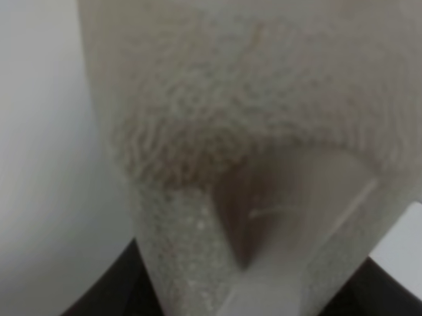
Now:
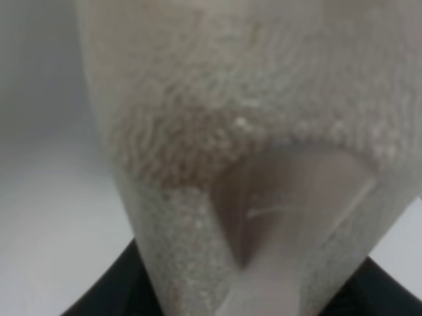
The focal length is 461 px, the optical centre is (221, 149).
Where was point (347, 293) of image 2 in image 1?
on the gripper
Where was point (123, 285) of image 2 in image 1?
on the gripper
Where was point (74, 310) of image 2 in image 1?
on the gripper
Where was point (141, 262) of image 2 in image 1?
on the gripper
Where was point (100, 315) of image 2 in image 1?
on the gripper
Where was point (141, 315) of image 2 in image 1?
on the gripper
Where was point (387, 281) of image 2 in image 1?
on the gripper
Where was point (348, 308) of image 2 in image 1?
on the gripper
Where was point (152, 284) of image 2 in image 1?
on the gripper
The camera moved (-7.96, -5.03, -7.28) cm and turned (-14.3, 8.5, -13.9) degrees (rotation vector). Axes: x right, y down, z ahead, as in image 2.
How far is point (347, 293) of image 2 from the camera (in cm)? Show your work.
Same point in image 1: it moves with the camera, so can't triangulate
Estimated depth ≈ 8.7 cm
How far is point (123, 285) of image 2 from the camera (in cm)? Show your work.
Same point in image 1: it moves with the camera, so can't triangulate
Estimated depth ≈ 8.6 cm
